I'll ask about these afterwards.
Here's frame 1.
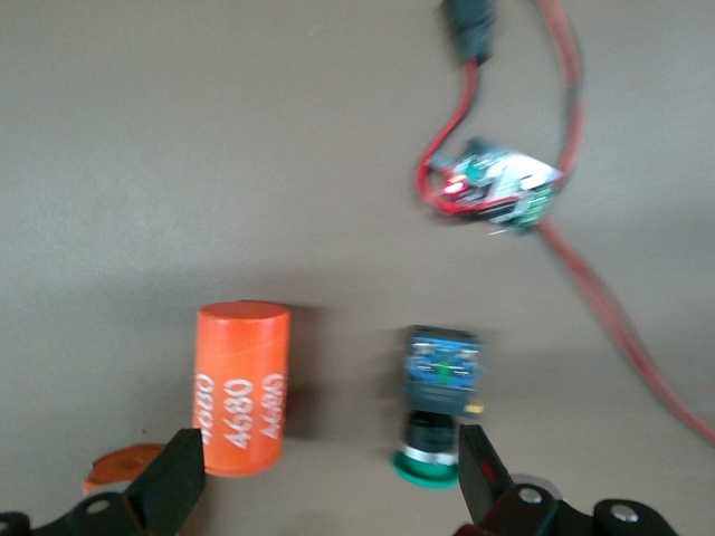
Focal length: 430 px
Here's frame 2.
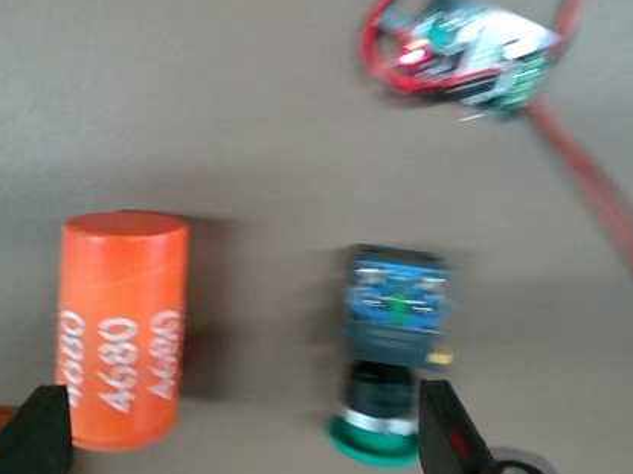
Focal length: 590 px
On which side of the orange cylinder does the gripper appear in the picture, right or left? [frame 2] right
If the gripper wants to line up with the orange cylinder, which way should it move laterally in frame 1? left
